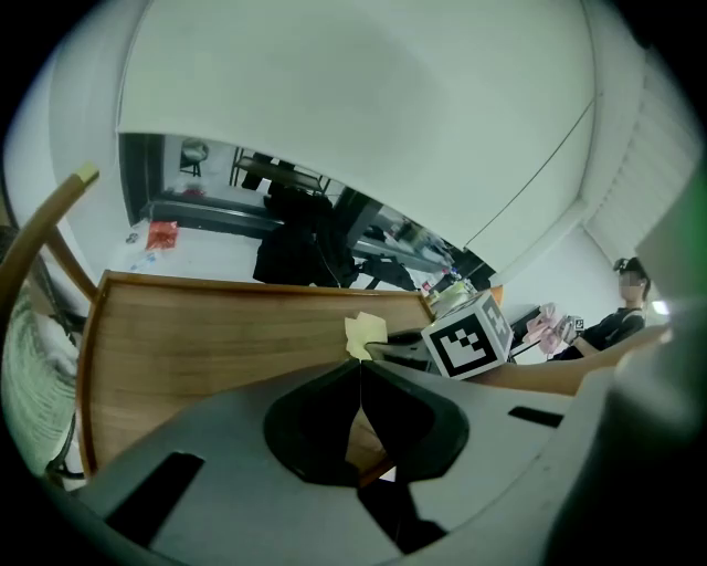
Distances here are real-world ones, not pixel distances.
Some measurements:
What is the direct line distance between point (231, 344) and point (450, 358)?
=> 245 mm
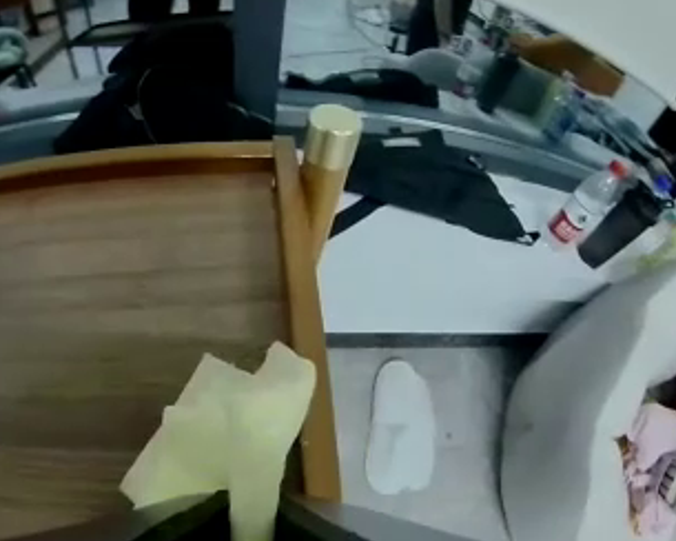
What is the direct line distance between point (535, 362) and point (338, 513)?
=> 921 mm
